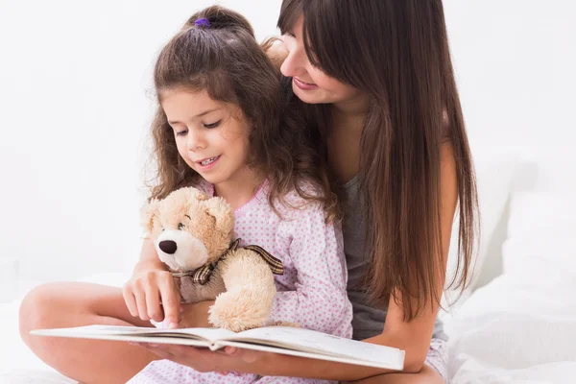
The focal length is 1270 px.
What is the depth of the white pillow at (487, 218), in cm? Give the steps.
Endpoints: (504, 159), (446, 310)
True size ≈ 27.0 cm
Size in the image = √((504 − 446)² + (310 − 159)²) = 162 px
Depth = focal length × true size ÷ size in the image = 1270 × 27.0 ÷ 162 = 211.7 cm
